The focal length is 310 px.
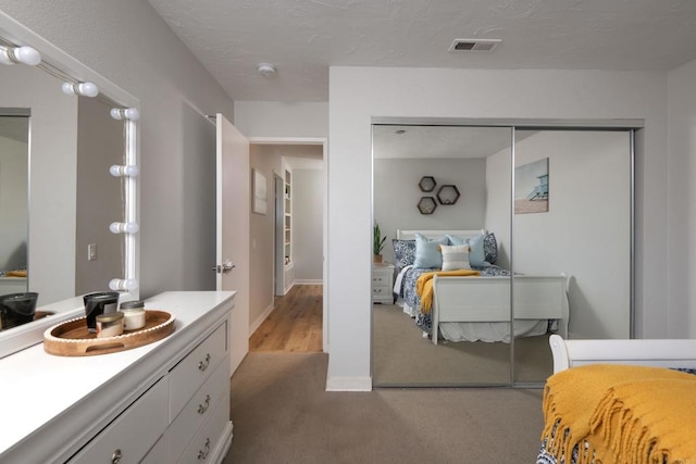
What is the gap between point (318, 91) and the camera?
9.49 feet

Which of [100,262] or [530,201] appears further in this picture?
[530,201]

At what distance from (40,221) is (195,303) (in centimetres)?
72

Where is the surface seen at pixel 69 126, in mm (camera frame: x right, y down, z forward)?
(-1068, -404, 1204)

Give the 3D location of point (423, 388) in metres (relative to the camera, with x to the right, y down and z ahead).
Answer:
(0.59, 1.22, 2.45)

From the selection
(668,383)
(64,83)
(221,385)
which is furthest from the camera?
(221,385)

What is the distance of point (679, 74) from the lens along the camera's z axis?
2.44m

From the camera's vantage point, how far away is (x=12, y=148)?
100 centimetres

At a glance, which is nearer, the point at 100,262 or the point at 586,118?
the point at 100,262

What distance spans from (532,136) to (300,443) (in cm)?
275

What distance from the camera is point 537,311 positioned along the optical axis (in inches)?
100

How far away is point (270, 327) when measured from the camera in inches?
153

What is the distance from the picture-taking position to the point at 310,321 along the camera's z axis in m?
4.13

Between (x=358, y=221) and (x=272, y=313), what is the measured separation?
2.63 meters

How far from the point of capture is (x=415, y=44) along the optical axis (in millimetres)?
2129

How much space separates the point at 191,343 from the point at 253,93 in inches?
94.8

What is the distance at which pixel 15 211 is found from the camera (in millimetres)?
1019

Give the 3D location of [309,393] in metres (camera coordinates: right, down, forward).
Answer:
(-0.29, 1.22, 2.36)

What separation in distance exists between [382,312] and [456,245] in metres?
0.81

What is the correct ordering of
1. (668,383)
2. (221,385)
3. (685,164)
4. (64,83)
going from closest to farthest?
(668,383)
(64,83)
(221,385)
(685,164)

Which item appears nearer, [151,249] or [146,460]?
[146,460]

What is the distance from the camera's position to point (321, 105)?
3135 mm

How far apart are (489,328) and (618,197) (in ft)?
4.92
